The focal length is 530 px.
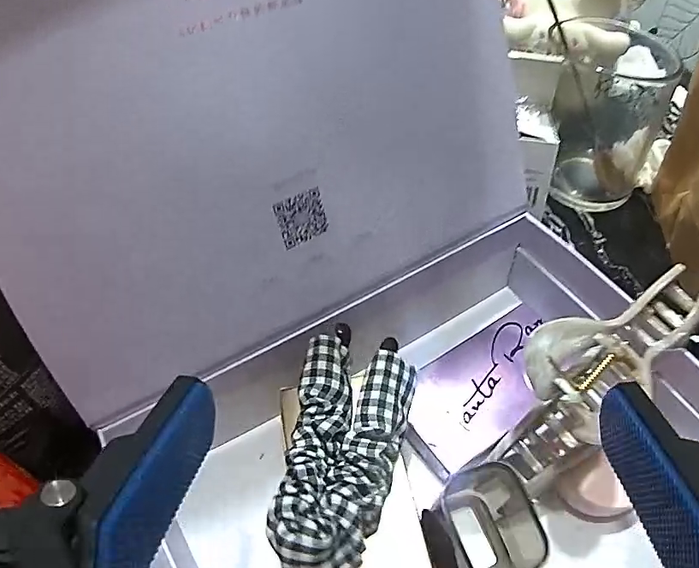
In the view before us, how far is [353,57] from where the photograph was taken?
0.574 ft

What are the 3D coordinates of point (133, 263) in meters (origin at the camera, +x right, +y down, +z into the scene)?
(-0.074, -0.006, 0.170)

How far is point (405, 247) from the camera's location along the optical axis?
0.720 ft

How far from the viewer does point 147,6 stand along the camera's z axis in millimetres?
139

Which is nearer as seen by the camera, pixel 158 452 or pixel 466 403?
pixel 158 452

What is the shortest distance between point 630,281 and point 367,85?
20.5 cm

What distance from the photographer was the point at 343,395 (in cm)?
19.1

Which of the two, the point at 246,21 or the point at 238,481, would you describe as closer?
the point at 246,21

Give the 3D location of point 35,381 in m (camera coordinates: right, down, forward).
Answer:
(-0.130, 0.042, 0.187)

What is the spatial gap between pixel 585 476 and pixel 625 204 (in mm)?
210

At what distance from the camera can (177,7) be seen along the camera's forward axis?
5.61 inches

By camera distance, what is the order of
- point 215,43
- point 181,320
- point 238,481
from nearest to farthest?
point 215,43, point 181,320, point 238,481

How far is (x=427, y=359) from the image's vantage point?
25.7cm

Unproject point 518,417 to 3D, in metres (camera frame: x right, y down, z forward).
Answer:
(0.070, 0.058, 0.209)

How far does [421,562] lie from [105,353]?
0.438 feet

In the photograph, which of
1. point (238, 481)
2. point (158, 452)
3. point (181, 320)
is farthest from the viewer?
point (238, 481)

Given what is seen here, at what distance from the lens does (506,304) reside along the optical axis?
275mm

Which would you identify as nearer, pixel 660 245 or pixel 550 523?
pixel 550 523

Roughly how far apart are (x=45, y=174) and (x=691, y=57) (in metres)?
0.629

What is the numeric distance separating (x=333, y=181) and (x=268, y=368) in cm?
8.1

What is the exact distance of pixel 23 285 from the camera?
15.4 cm

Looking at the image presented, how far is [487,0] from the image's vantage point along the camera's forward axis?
0.618 feet
